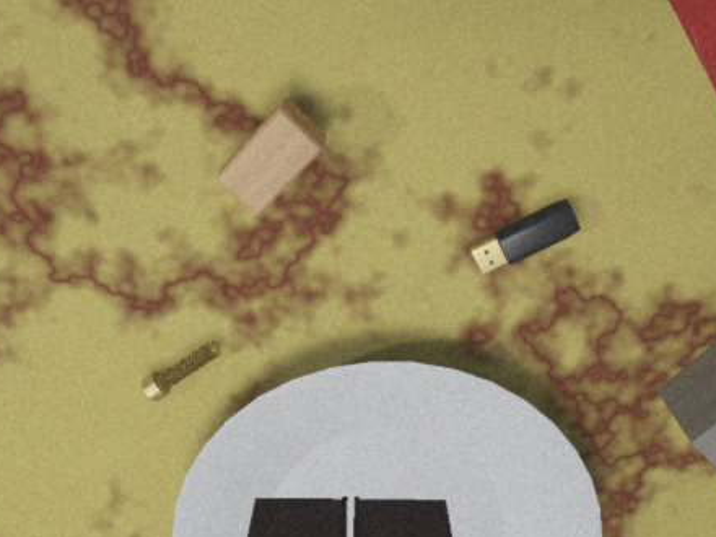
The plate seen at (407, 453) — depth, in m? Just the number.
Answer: 0.394
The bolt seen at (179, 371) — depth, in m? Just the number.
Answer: 0.373
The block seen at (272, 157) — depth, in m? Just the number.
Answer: 0.322
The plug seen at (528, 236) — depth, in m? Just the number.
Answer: 0.351
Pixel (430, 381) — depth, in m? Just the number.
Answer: 0.364
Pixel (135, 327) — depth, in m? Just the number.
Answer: 0.377
